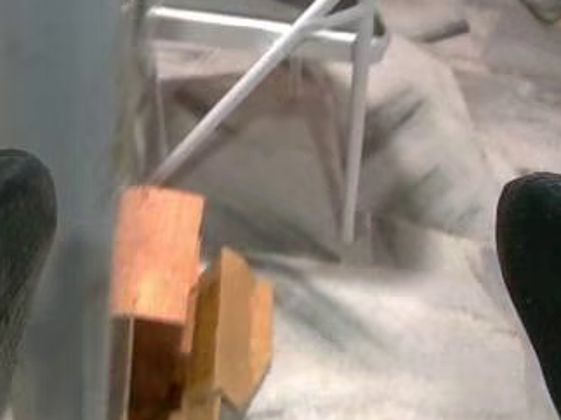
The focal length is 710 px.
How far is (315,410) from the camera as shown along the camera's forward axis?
3.104ft

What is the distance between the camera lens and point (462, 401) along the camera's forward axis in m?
1.01

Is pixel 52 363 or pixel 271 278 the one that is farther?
pixel 271 278

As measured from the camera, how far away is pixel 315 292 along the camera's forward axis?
1075mm

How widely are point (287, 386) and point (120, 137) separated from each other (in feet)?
2.68

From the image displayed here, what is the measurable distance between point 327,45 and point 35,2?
770mm

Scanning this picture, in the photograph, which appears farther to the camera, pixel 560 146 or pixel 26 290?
pixel 560 146

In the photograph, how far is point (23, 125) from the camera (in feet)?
0.53

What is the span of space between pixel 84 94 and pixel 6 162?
0.240ft

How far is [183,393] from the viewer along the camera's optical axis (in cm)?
88.2

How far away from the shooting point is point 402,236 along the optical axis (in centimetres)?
120.4

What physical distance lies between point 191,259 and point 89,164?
2.177 feet

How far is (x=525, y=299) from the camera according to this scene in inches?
3.88

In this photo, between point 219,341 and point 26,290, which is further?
point 219,341

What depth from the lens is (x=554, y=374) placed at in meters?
0.09

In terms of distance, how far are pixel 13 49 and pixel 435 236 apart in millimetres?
1124

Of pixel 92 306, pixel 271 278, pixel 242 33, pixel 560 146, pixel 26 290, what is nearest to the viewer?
pixel 26 290

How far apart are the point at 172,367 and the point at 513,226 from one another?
2.505 ft

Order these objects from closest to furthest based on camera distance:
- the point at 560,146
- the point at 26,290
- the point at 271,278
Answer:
1. the point at 26,290
2. the point at 271,278
3. the point at 560,146

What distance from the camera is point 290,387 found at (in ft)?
3.14

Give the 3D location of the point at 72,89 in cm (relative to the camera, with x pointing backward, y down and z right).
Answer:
(-15.8, -2.8, -4.8)

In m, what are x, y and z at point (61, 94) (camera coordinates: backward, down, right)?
(-0.159, -0.027, -0.051)

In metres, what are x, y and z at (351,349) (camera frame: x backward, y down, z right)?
(-1.021, 0.196, 0.098)
